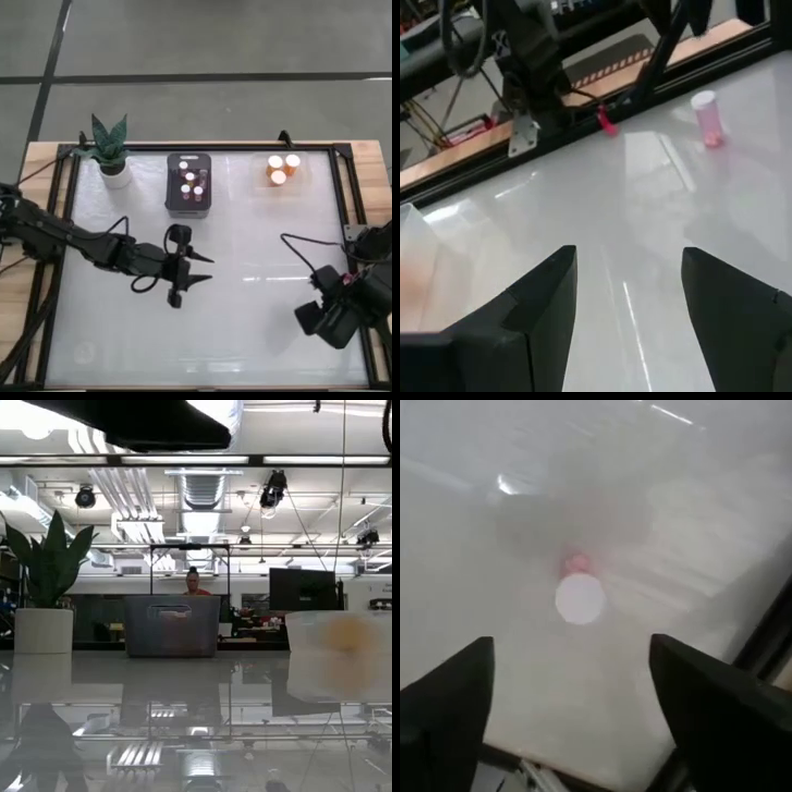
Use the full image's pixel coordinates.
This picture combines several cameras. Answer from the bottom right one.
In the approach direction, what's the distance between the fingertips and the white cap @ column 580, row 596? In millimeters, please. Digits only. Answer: 81
